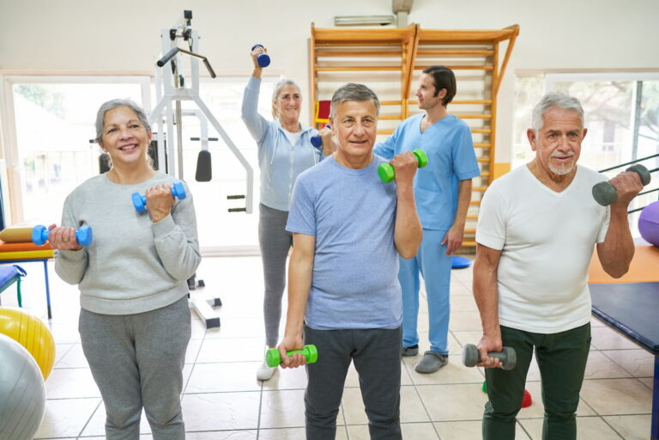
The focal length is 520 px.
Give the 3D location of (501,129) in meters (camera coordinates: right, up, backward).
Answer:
(1.73, 0.91, -5.25)

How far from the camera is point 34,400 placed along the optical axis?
1.48 m

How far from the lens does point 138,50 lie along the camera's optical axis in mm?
4945

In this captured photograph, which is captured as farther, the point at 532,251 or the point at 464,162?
the point at 464,162

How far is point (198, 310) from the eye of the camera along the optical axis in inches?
138

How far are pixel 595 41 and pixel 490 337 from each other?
4.69m

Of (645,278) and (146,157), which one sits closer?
(146,157)

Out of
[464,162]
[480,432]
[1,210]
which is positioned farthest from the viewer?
[1,210]

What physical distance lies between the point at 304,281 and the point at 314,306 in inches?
3.1

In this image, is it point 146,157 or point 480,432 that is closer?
point 146,157

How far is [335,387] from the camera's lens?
1512 mm

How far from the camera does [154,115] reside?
2.81 meters

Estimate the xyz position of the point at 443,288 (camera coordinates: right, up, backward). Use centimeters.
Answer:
(56, -34, -259)

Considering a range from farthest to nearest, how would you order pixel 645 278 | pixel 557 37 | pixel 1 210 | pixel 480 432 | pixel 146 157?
pixel 557 37 > pixel 1 210 > pixel 645 278 > pixel 480 432 > pixel 146 157

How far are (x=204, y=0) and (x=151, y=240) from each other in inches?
161

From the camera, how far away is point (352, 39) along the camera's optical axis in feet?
16.0

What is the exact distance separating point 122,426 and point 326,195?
3.00ft

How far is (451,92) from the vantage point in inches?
99.2

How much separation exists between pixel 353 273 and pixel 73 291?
3452mm

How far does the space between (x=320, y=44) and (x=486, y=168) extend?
205 centimetres

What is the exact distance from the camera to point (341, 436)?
2.10 metres

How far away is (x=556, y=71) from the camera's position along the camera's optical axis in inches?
204

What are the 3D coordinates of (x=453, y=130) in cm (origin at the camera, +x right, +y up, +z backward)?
(60, 43, -250)
